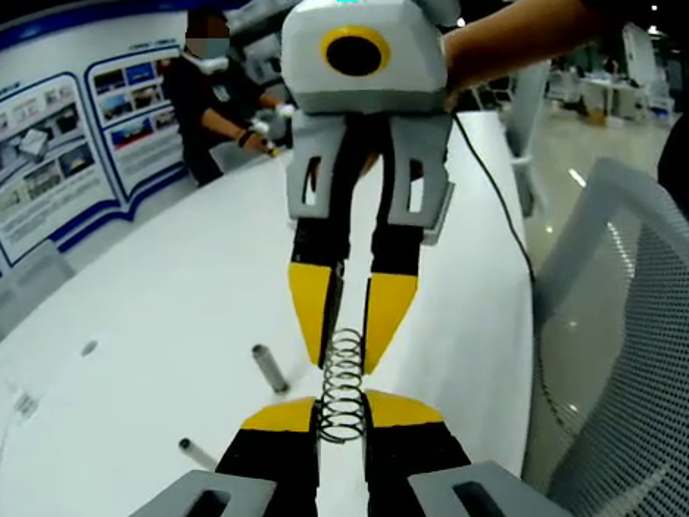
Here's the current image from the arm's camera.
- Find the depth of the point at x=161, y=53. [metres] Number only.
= 1.83
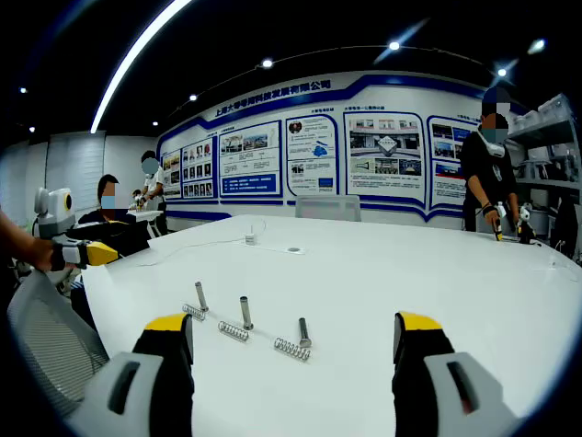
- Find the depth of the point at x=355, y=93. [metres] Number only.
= 1.91
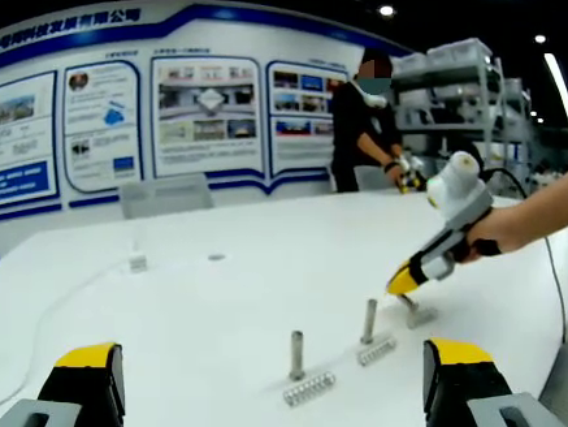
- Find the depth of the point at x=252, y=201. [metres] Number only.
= 2.44
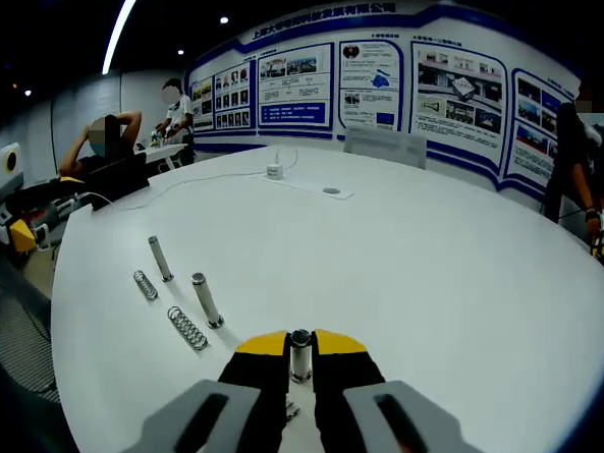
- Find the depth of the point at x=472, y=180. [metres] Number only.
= 1.48
